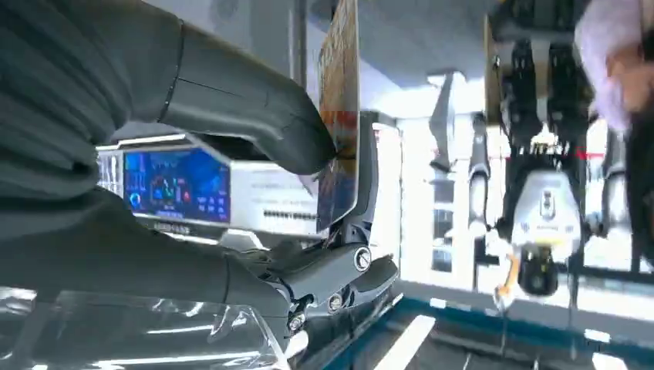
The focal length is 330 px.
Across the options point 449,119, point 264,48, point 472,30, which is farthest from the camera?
point 449,119

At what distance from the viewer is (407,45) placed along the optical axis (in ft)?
8.567

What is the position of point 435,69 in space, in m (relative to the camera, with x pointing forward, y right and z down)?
(3.143, 1.016, -1.112)

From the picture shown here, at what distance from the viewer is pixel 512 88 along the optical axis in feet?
5.308

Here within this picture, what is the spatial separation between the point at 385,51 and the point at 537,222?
184.0 centimetres

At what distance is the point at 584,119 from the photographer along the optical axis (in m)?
1.455

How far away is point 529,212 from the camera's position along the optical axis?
151.0cm

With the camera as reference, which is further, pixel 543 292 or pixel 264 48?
pixel 543 292

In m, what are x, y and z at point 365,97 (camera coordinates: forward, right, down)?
(4.225, 0.482, -1.138)

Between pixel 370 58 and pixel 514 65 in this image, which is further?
pixel 370 58

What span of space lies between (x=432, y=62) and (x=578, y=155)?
176.7 centimetres

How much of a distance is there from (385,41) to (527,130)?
1407mm

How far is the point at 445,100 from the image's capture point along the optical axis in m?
3.262

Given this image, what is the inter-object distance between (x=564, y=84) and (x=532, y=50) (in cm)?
24.8

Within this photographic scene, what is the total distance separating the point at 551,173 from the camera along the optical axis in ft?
4.864

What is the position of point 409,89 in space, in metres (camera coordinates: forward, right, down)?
(3.832, 0.935, -1.131)

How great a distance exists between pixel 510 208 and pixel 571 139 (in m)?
0.398

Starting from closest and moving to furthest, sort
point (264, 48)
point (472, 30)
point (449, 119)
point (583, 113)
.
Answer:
point (264, 48), point (583, 113), point (472, 30), point (449, 119)

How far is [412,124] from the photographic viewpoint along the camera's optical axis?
5306mm

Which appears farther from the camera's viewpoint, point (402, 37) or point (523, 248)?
point (402, 37)

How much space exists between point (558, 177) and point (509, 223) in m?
0.293

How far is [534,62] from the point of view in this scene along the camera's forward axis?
1.619 meters

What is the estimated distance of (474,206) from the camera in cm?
166.4
